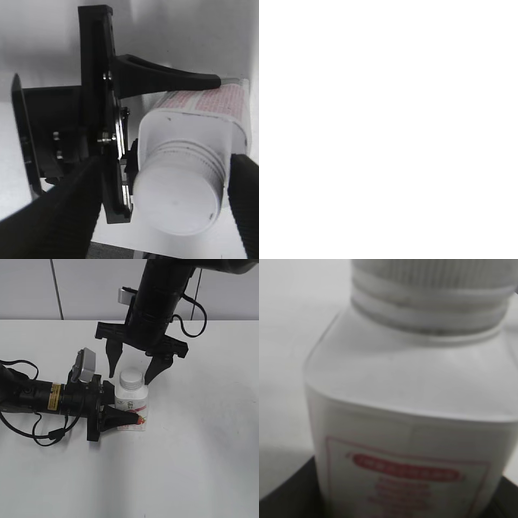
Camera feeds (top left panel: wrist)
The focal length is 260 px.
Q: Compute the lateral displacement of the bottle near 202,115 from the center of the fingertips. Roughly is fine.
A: About 2 cm to the right, I think.
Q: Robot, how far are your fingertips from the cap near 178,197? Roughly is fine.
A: Around 2 cm, I'd say.
